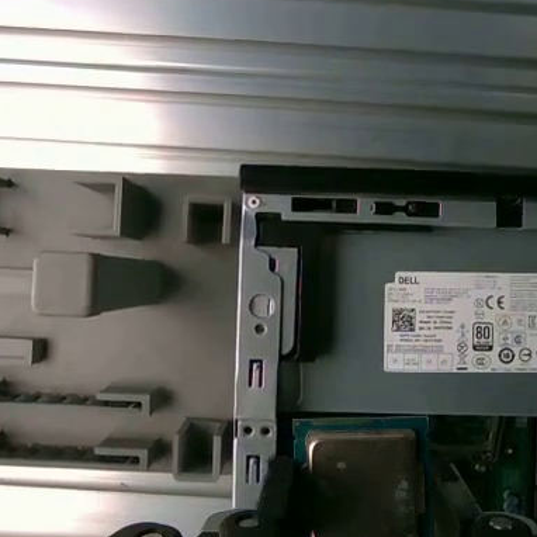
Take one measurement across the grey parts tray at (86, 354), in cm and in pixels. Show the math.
Physical span ≈ 19.3 cm
Edges: (72, 465), (82, 174)
Span in pixels = √((82 − 72)² + (465 − 174)²) = 291 px
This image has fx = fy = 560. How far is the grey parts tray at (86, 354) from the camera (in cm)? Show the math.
Distance from the camera = focal length × physical span ÷ span in pixels = 560 × 19.3 ÷ 291 = 37.1 cm
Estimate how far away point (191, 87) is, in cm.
39.7
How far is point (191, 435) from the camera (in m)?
0.375
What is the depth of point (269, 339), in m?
0.221
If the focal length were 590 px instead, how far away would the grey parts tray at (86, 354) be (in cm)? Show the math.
Distance from the camera = focal length × physical span ÷ span in pixels = 590 × 19.3 ÷ 291 = 39.1 cm
